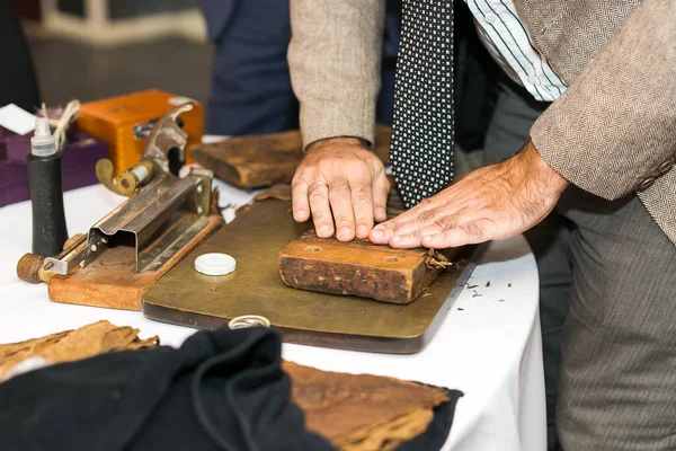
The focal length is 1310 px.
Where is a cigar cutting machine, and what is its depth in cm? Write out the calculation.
Pixel: (134, 226)
Opposite edges: (60, 300), (193, 104)
Size in pixels = sqrt((193 - 60)**2 + (300 - 104)**2) = 237 px
Physical size ~ 23.1 cm
Depth = focal length * physical size / size in pixels = 1310 * 23.1 / 237 = 127.7 cm
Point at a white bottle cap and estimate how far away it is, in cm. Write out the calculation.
Pixel: (215, 264)
Opposite edges: (195, 264), (236, 264)
Size in pixels = 236 - 195 = 41 px
Physical size ~ 3.8 cm
Depth = focal length * physical size / size in pixels = 1310 * 3.8 / 41 = 121.4 cm
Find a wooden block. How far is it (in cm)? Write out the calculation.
Pixel: (265, 157)
Opposite edges: (193, 159), (389, 143)
Size in pixels = sqrt((389 - 193)**2 + (159 - 143)**2) = 197 px
Physical size ~ 22.4 cm
Depth = focal length * physical size / size in pixels = 1310 * 22.4 / 197 = 149.0 cm
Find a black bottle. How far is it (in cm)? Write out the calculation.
Pixel: (46, 192)
Opposite edges: (41, 117), (50, 256)
Size in pixels = sqrt((50 - 41)**2 + (256 - 117)**2) = 139 px
Physical size ~ 13.5 cm
Depth = focal length * physical size / size in pixels = 1310 * 13.5 / 139 = 127.2 cm
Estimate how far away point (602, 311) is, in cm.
132.8
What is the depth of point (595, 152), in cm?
120.7
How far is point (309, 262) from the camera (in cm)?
116.8
